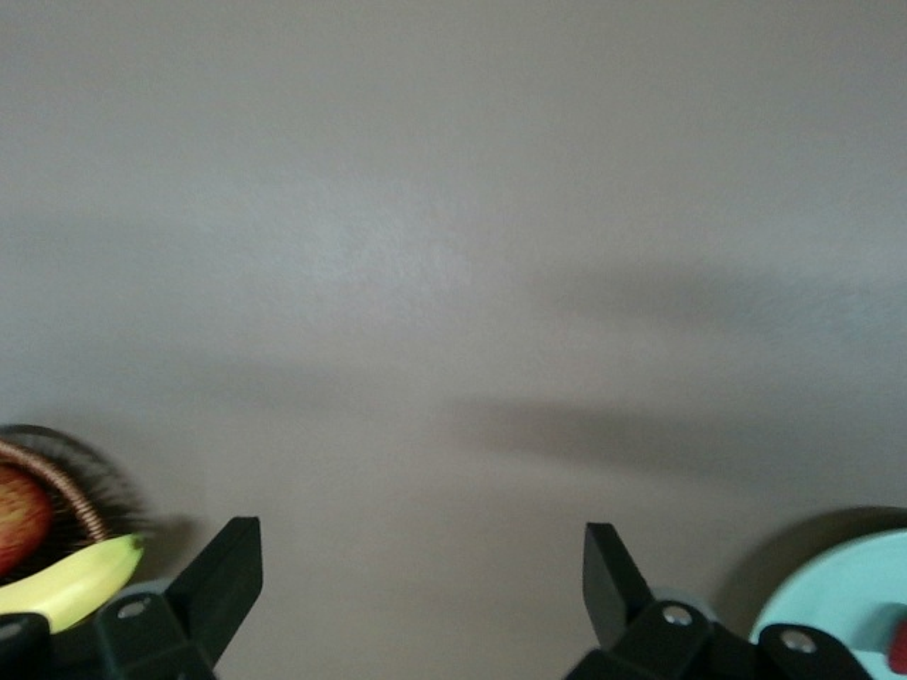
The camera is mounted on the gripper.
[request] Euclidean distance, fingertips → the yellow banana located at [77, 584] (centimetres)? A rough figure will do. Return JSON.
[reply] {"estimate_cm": 28}
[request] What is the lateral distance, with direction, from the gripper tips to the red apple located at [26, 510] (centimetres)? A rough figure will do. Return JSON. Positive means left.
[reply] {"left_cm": 27}
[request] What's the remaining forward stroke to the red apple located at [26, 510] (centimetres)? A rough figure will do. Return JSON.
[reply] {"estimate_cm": 18}
